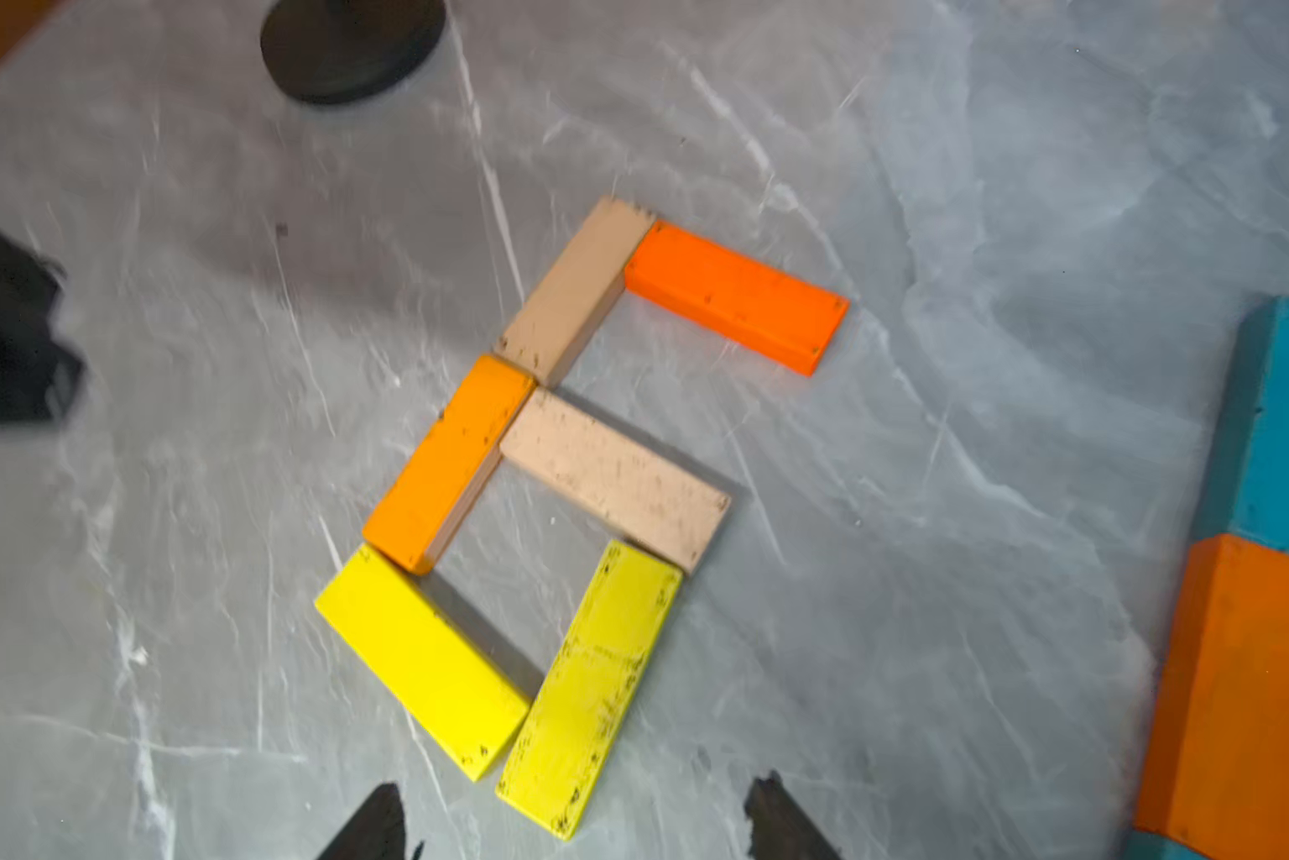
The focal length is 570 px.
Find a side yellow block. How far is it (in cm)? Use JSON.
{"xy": [437, 673], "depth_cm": 20.1}
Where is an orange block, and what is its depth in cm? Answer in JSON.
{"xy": [711, 285], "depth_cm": 23.5}
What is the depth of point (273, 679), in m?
0.225
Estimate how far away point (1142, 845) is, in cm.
16.2
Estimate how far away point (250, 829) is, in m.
0.208
